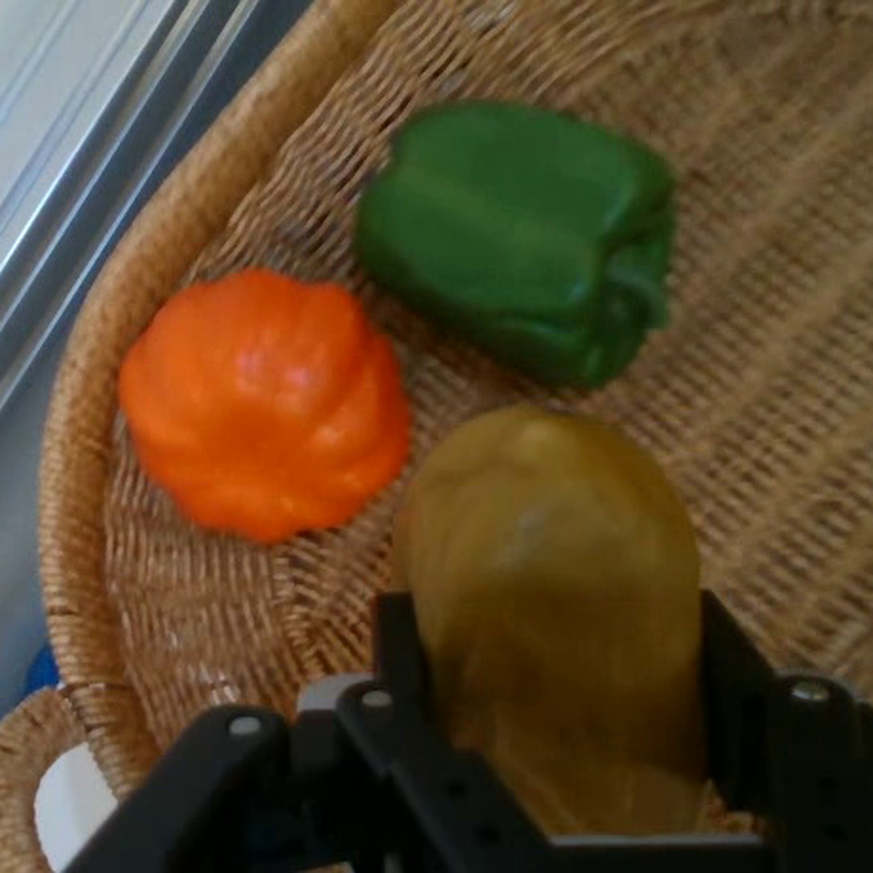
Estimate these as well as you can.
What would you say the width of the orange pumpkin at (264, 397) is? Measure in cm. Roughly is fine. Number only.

8

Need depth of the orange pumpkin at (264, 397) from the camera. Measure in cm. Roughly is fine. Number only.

31

